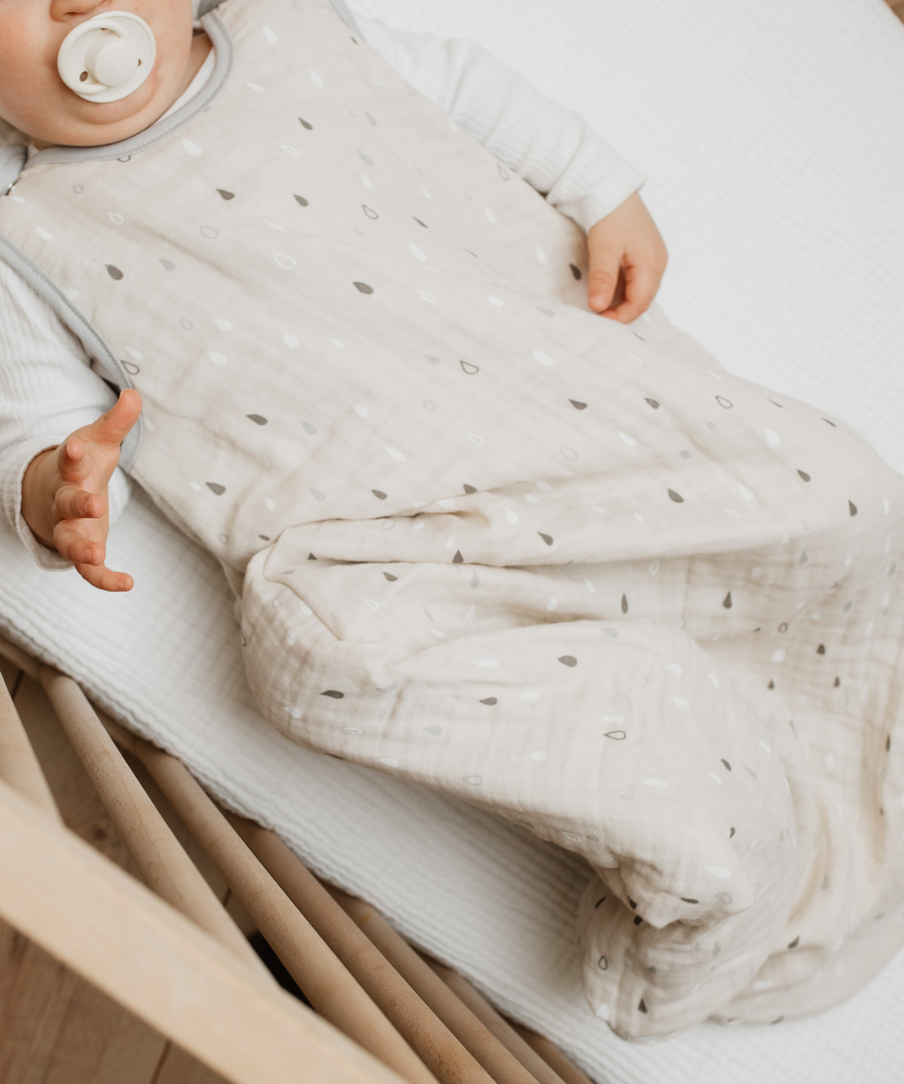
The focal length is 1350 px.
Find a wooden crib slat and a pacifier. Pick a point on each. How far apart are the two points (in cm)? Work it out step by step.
Wooden crib slat: at (142, 820), depth ≈ 51.0 cm
Pacifier: at (106, 56), depth ≈ 55.0 cm
Offset across the image ≈ 30.4 cm
Depth offset = 55.0 - 51.0 = 4.0 cm
Straight-line distance = √(offset across the image² + depth offset²) = √(30.4² + 4.0²) = 30.7 cm
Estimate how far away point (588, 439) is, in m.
0.608
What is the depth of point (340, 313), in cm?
60.9
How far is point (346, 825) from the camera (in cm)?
67.3
